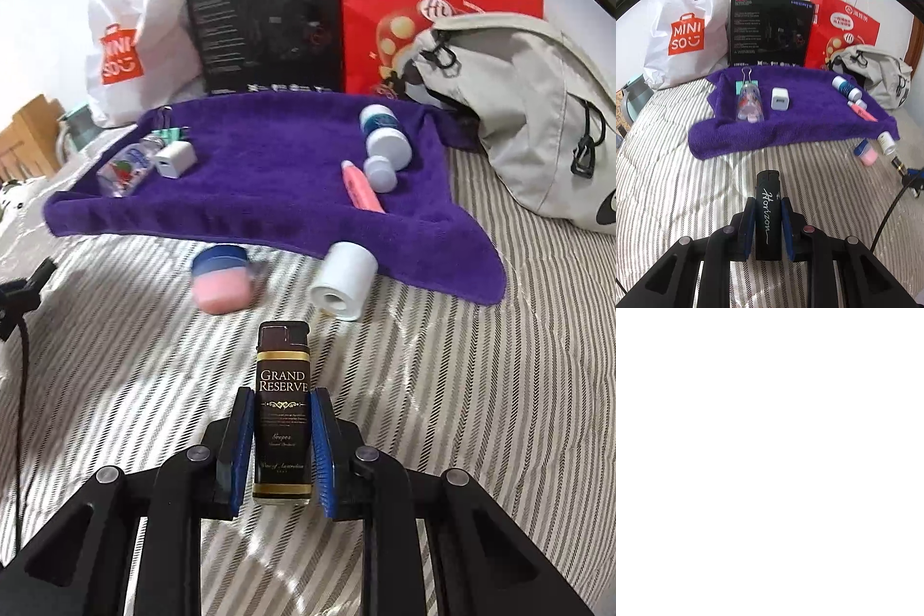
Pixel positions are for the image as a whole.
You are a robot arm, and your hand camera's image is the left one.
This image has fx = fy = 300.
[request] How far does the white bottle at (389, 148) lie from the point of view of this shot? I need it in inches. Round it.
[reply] approx. 8 inches
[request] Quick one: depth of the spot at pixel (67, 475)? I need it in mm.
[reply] approx. 113 millimetres
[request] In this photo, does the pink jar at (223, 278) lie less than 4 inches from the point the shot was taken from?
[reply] no
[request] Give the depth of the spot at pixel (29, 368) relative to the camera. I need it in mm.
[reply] approx. 151 millimetres
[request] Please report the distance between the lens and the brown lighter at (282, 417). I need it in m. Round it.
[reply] approx. 0.11 metres
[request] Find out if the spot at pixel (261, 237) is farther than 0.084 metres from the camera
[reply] yes
